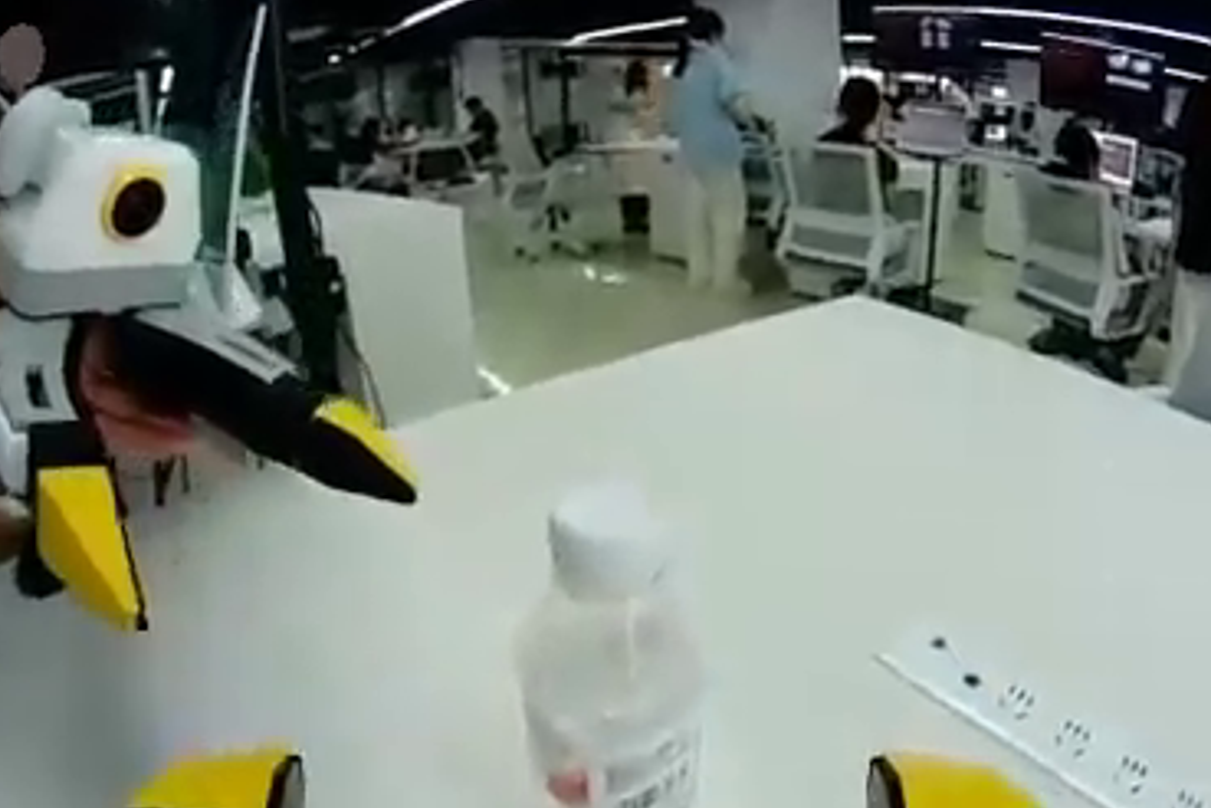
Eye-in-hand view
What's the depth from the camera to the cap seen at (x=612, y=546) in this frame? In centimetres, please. The depth is 17.5 centimetres.
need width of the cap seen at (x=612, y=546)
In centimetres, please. Around 3.0 centimetres, I'd say.
